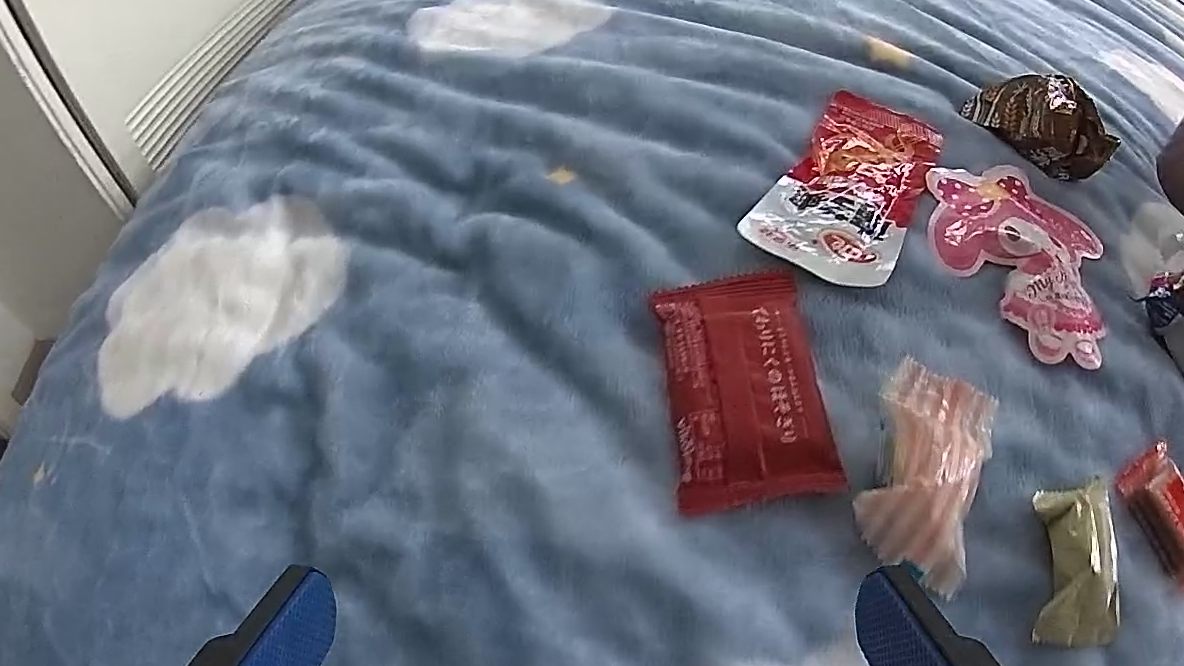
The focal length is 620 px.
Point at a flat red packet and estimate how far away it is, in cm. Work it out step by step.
Pixel: (744, 405)
Opposite edges: (669, 403), (816, 381)
Span in pixels = √((816 - 669)² + (403 - 381)²) = 149 px
True span ≈ 5.2 cm
Distance from the camera = focal length · true span / span in pixels = 620 · 5.2 / 149 = 21.6 cm
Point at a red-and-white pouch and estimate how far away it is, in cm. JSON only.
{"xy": [844, 190], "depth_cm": 24.4}
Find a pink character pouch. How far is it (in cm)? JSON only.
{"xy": [1024, 255], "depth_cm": 20.9}
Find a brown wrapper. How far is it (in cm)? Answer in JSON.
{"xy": [1044, 125], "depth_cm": 21.7}
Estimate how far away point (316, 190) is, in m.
0.304
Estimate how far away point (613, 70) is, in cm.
30.9
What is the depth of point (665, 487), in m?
0.194
